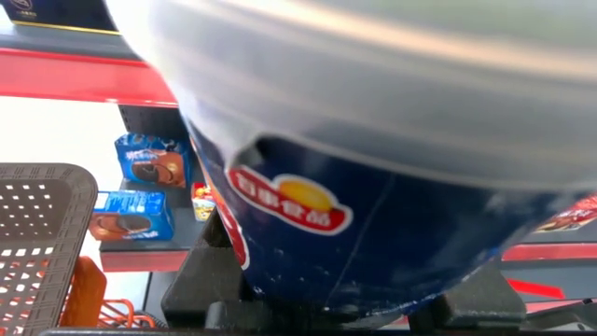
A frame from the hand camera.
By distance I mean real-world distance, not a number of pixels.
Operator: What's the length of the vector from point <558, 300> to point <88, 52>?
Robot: 1.430 m
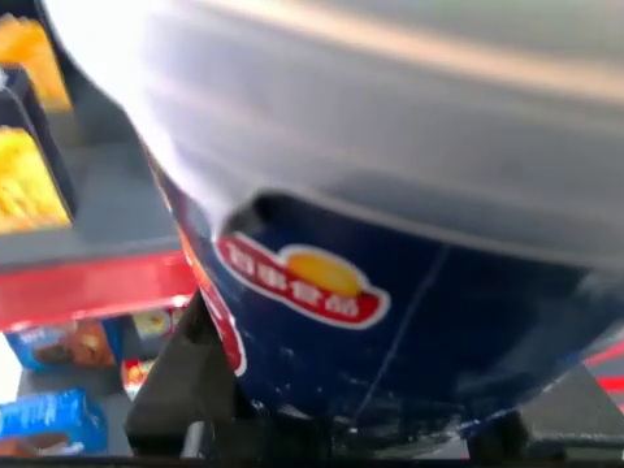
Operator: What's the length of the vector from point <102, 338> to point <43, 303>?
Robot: 0.347 m
